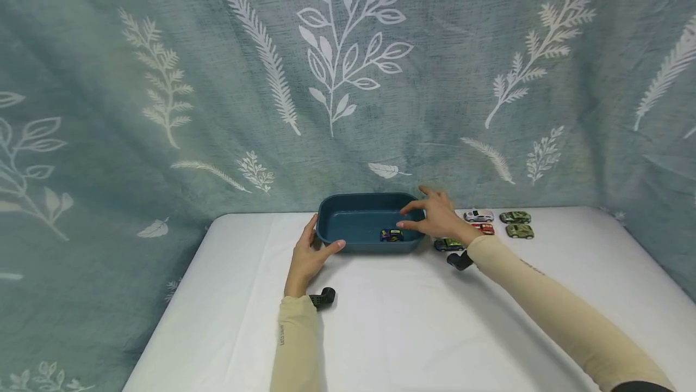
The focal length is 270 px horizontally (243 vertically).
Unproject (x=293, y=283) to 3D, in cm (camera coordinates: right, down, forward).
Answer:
(-8.8, 18.7, 51.1)

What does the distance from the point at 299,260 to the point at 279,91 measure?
35.7cm

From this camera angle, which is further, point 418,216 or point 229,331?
point 418,216

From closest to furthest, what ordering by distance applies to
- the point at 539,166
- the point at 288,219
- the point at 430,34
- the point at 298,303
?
the point at 430,34
the point at 298,303
the point at 539,166
the point at 288,219

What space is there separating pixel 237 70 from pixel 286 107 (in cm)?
10.1

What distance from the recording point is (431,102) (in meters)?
0.475

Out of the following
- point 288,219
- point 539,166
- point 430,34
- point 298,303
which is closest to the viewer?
point 430,34

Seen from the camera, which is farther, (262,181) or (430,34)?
(262,181)

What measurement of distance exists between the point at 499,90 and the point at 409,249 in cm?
38.3

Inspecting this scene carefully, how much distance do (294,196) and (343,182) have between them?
0.433 feet

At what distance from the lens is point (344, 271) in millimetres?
588

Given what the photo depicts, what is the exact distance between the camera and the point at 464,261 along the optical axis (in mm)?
489

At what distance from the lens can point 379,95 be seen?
0.479 meters

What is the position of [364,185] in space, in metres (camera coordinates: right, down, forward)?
(0.060, -0.027, 0.657)

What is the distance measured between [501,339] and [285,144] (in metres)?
0.567

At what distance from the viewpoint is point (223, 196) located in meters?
0.710

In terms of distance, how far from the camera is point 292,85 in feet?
1.490

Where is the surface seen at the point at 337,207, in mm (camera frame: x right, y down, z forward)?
(-6, 36, 724)

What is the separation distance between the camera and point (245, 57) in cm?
43.2

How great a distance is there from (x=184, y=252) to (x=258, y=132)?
379 millimetres

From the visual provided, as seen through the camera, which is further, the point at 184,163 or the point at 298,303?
the point at 184,163

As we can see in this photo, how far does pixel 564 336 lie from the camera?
35.3 centimetres

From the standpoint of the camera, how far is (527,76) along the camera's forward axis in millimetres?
440
